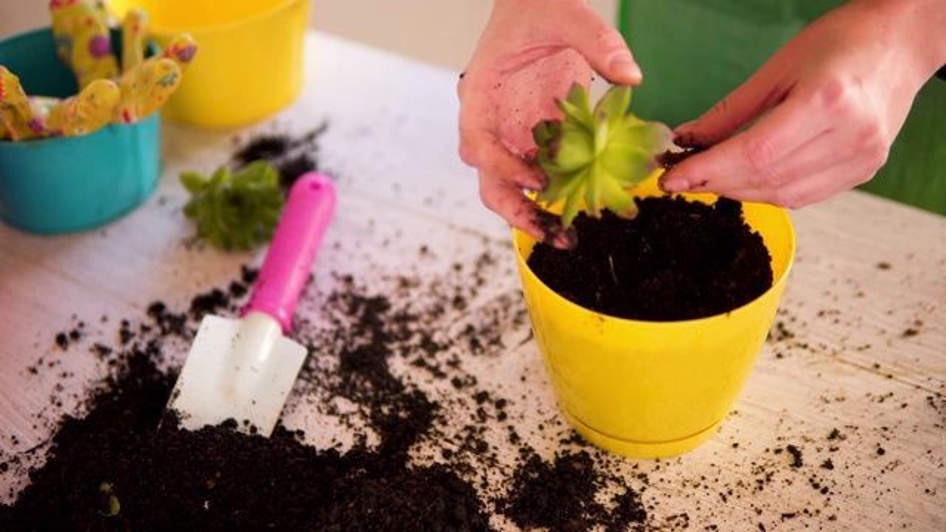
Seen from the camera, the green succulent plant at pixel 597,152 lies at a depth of 60.5 cm.
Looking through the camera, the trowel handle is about 78.9 cm away.
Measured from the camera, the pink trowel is 75.4 cm away.
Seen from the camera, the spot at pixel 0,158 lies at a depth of 80.8 cm.
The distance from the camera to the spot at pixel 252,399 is 73.5 cm.
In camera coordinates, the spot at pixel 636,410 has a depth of 67.8 cm.
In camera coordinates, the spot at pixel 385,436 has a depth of 72.5 cm.
